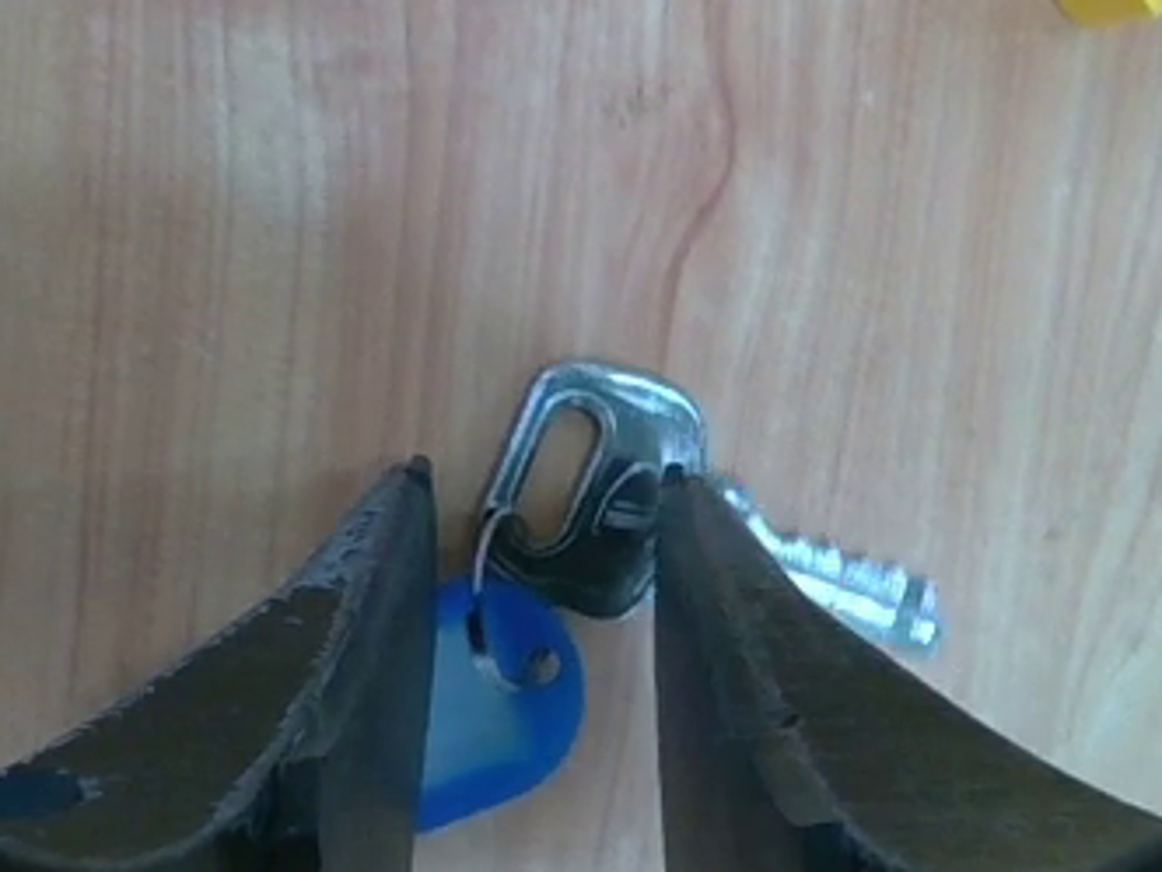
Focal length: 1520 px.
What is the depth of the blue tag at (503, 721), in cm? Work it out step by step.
Physical span ≈ 2.2 cm
Edge pixels: (497, 802), (515, 586)
Span in pixels = √((515 - 497)² + (802 - 586)²) = 217 px
Distance = focal length · physical span / span in pixels = 1520 · 2.2 / 217 = 15.4 cm
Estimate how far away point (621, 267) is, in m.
0.155
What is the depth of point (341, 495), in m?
0.152
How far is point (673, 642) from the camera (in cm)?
12.4
